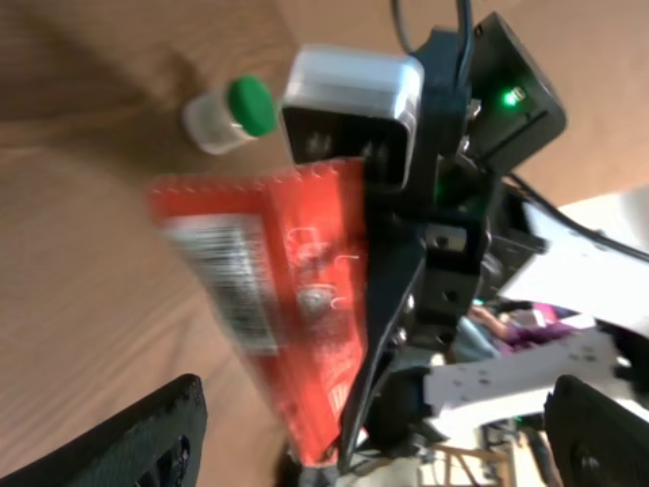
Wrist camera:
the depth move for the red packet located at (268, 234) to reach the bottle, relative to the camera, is farther
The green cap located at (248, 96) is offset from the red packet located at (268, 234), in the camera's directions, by 11.6 centimetres to the left, 15.8 centimetres up and 39.8 centimetres forward.
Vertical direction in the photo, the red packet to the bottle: up.
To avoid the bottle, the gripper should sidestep right.
